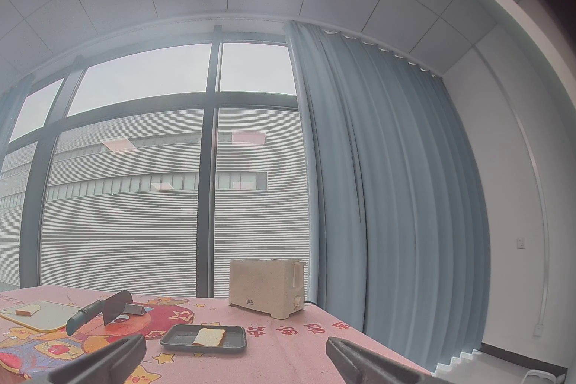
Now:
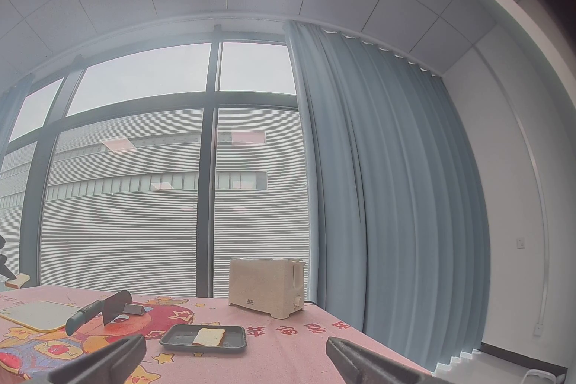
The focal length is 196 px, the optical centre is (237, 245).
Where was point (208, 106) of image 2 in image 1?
[209, 107]
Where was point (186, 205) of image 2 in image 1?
[187, 205]
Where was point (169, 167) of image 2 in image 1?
[169, 167]
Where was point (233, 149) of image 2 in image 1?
[233, 149]
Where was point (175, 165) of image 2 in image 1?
[176, 165]
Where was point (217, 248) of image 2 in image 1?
[217, 249]
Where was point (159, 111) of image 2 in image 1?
[159, 111]
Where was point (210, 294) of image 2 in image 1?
[210, 295]
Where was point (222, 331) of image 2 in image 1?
[222, 331]
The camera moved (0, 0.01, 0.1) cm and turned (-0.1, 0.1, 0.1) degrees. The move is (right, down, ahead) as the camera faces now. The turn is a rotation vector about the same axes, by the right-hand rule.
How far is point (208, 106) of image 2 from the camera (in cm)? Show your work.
Same point in image 1: (209, 107)
Lens distortion: too large to triangulate
Depth by eye ≈ 110.5 cm
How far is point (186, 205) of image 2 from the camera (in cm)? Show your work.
Same point in image 1: (187, 205)
Lens distortion: small
Without the rotation = (187, 205) rotated by (0.1, -0.1, -0.1) degrees = (187, 205)
Shift in x = 187 − 186 = 1 px, too small to triangulate
Depth by eye ≈ 114.3 cm
